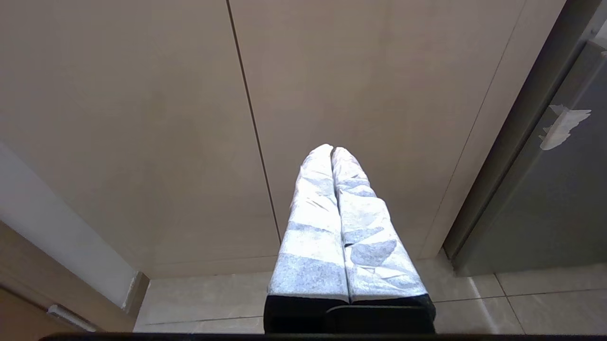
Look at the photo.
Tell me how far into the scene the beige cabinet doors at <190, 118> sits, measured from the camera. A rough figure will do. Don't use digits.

sixty-two centimetres

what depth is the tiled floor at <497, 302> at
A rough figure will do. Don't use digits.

one hundred two centimetres

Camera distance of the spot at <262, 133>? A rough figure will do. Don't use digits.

sixty-six centimetres

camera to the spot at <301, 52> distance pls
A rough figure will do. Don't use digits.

fifty-three centimetres

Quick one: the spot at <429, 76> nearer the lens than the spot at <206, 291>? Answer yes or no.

yes

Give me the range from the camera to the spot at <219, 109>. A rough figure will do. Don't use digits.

sixty-one centimetres

